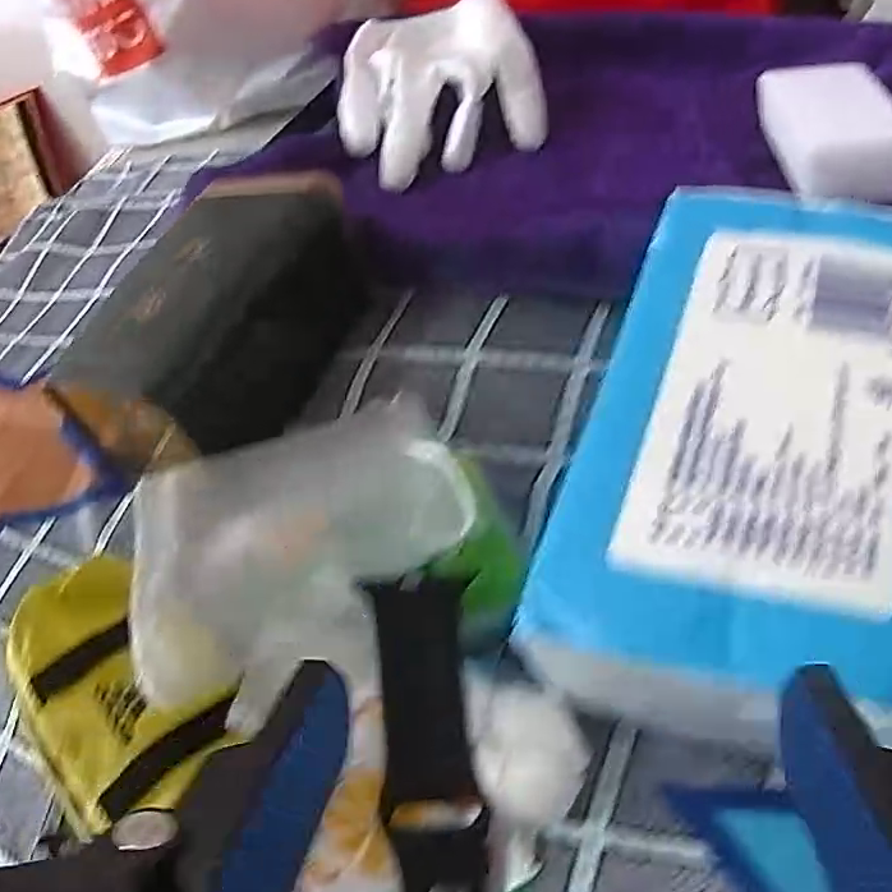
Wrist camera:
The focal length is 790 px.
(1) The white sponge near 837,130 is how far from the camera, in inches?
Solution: Approx. 10.8 in.
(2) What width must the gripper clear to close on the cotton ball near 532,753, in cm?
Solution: Approx. 2.8 cm.
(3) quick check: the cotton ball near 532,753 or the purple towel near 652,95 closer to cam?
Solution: The cotton ball.
